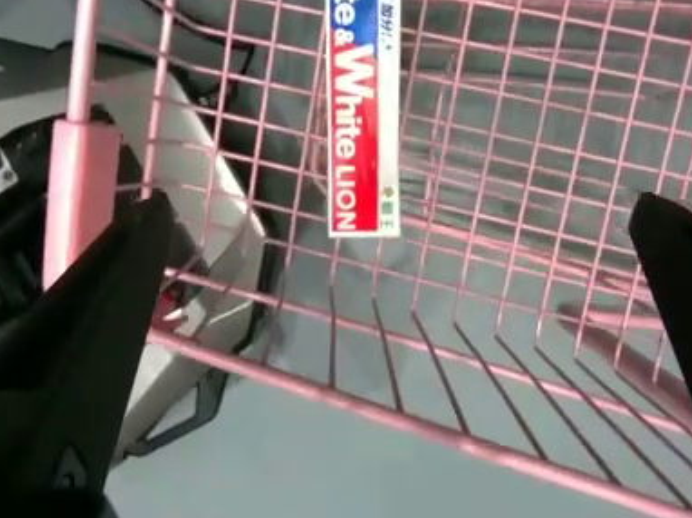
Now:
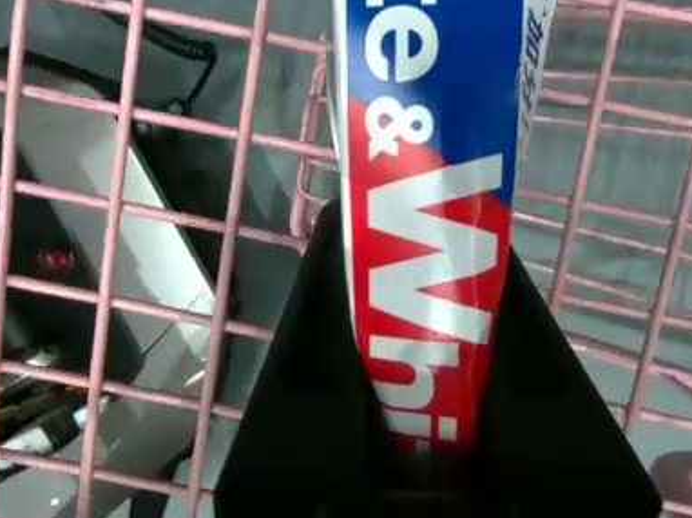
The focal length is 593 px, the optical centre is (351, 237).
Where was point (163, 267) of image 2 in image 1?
[225, 202]
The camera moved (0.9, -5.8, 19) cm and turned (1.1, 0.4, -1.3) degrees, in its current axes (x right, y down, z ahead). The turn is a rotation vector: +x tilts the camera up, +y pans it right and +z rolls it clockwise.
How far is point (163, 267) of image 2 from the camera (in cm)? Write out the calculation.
Same point in image 1: (225, 202)
Lens distortion: small
Without the rotation = (225, 202) rotated by (-1.1, -0.4, 1.3) degrees = (221, 210)
Parallax in x = 221 - 163 = 58 px
Pixels from centre = 221 - 351 = -130 px
Depth = (focal length · move right - pixels from centre · move ahead) / parallax = (593 · 0.9 - (-130) · 19) / 58 = (533.7 - (-2470)) / 58 = 3003.7 / 58 = 51.8 cm
